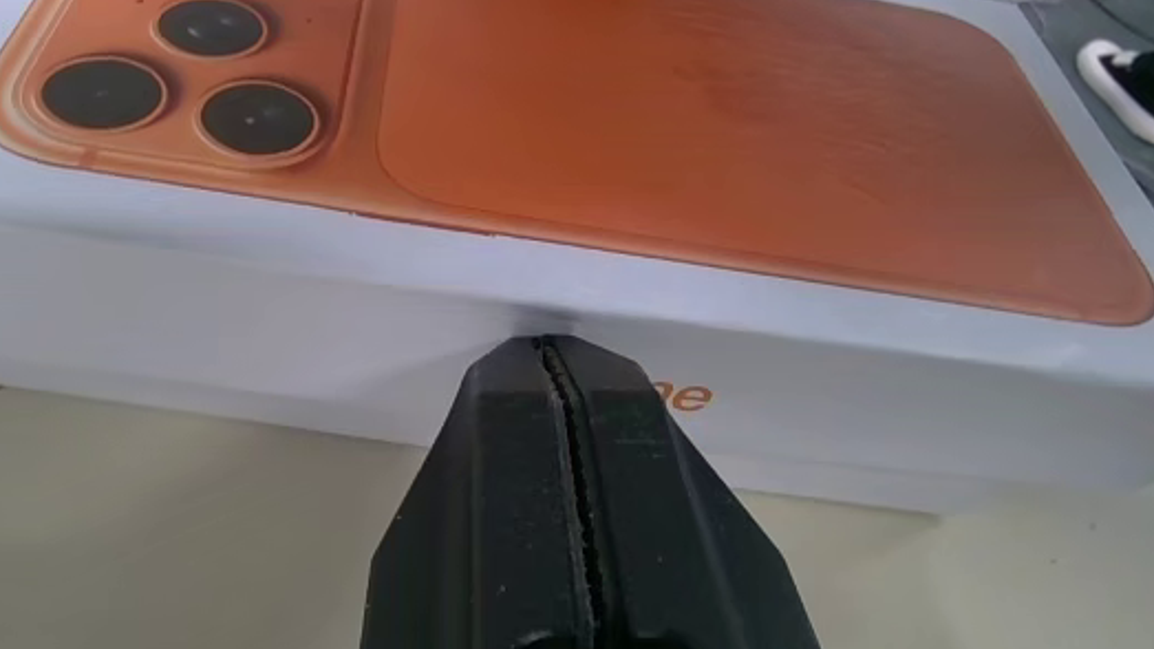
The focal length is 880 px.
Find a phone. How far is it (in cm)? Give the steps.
Position in the image: (237, 36)
Endpoints: (33, 3), (1081, 171)
Apparent size = sqrt((1081 - 33)**2 + (171 - 3)**2) = 1061 px
Real size ~ 15.5 cm
Depth = focal length * real size / apparent size = 880 * 15.5 / 1061 = 12.9 cm
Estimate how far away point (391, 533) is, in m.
0.07
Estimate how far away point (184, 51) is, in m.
0.11
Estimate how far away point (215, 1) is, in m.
0.12
